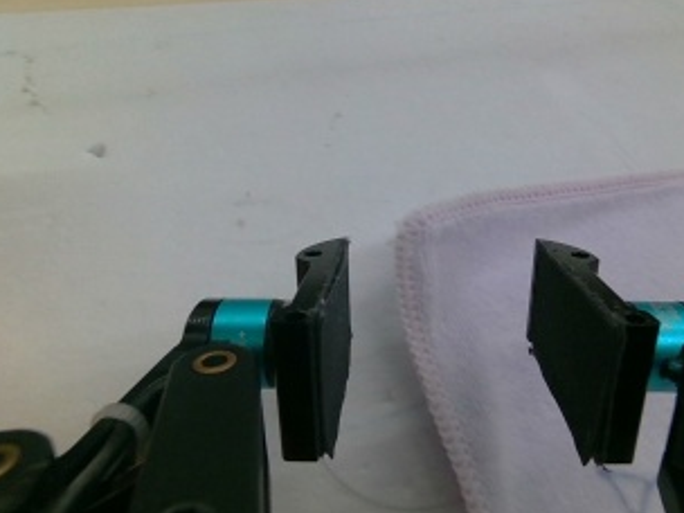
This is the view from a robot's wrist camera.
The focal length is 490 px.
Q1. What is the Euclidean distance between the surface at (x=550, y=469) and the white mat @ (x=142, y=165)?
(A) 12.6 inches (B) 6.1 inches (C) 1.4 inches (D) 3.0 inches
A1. (B)

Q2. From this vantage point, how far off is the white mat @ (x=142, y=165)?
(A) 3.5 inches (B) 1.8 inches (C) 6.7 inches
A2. (C)

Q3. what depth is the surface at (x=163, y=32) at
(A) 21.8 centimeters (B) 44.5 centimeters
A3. (A)

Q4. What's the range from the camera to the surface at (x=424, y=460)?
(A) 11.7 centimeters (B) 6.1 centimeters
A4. (A)

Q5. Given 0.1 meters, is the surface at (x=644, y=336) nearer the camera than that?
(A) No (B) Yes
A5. (B)

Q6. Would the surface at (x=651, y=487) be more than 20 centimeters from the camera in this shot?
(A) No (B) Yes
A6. (A)

